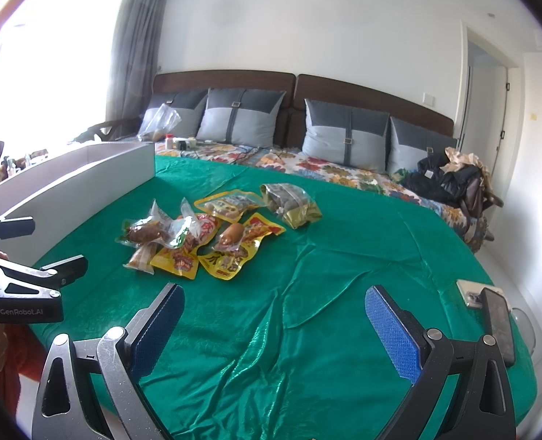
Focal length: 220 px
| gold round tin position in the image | not visible |
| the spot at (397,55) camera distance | 1.18 m |
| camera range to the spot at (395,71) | 1.24 m |
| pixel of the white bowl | no white bowl visible |
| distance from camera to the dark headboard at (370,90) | 1.31 m |
